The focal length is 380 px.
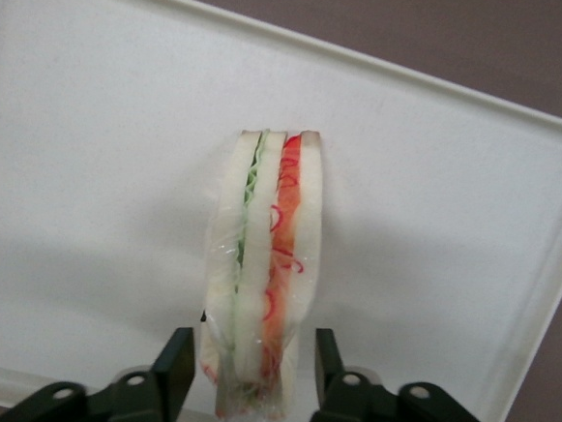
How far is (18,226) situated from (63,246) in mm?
28

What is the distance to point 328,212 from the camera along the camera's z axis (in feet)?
0.76

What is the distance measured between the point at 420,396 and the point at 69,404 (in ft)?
0.32

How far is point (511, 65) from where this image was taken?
0.22 meters

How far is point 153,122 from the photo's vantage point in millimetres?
221

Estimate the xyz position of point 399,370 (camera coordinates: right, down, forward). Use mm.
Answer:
(81, 109, 250)

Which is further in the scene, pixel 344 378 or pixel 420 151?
pixel 420 151

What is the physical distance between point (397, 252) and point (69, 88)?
0.22m

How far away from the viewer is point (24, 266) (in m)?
0.23

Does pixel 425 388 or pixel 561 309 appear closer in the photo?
pixel 425 388

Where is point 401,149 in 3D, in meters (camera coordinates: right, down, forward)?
(0.073, -0.037, 0.226)

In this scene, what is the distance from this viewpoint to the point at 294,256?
160 mm

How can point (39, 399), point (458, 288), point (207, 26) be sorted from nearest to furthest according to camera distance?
point (39, 399) < point (207, 26) < point (458, 288)

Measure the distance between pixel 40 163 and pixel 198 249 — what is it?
0.11m

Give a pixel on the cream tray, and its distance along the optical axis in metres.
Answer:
[88,180], 0.226 metres

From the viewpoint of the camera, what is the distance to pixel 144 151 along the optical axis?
0.734ft

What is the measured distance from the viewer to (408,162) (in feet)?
0.74

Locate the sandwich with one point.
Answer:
(262, 268)

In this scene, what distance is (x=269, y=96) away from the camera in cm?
22.0
